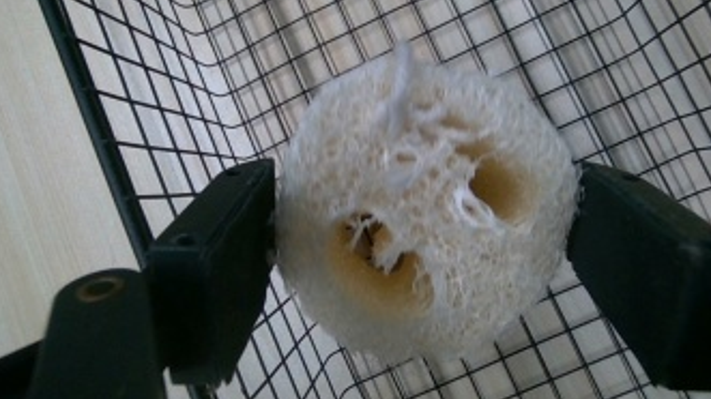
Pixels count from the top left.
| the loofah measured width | 0.05 meters |
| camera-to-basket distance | 0.16 meters |
